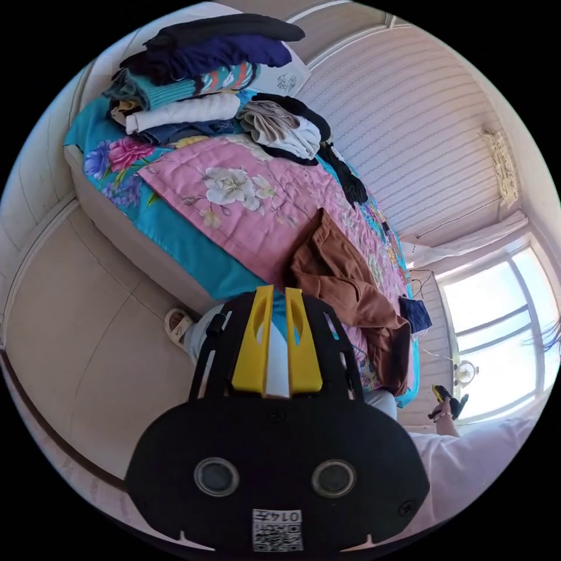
Query: Which one's further back, the pink floral quilt at column 245, row 198 or the spot at column 288, row 163?
Result: the spot at column 288, row 163
